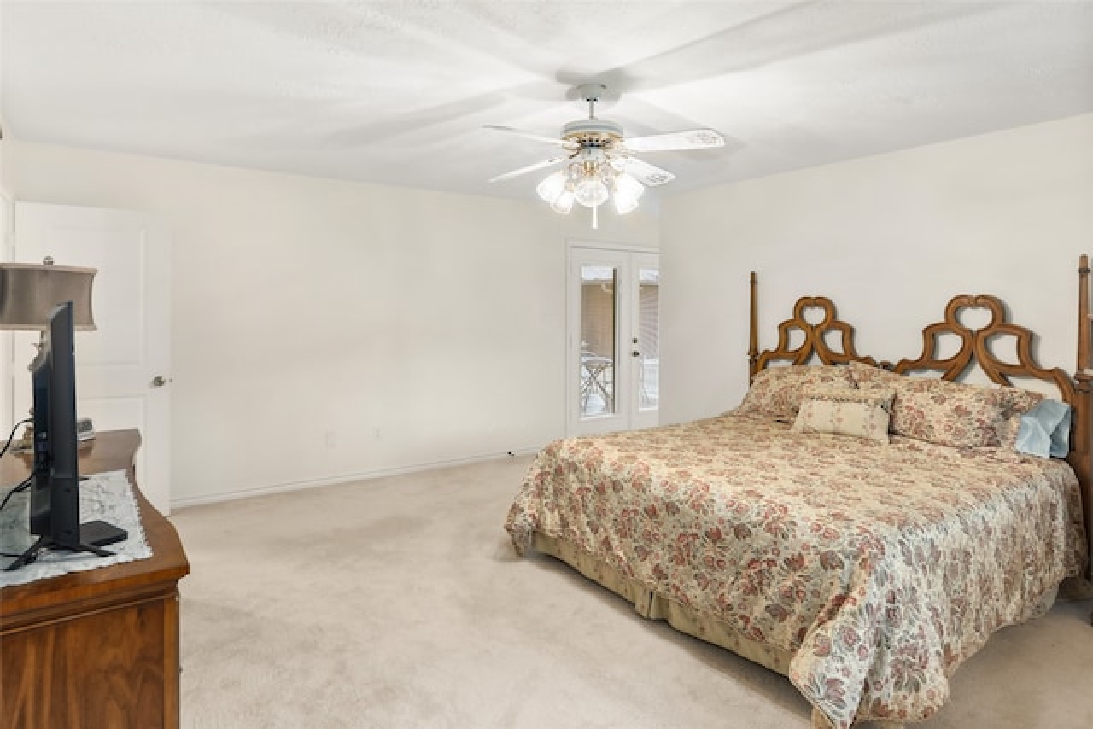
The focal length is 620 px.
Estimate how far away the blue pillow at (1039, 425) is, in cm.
299.2
